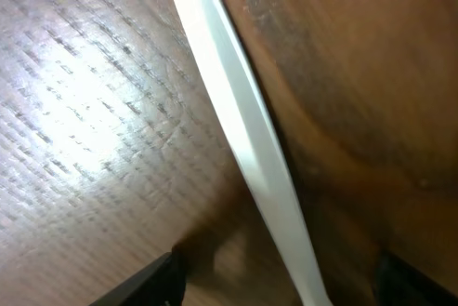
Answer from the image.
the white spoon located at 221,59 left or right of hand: left
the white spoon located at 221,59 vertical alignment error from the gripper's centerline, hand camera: up: 6 centimetres
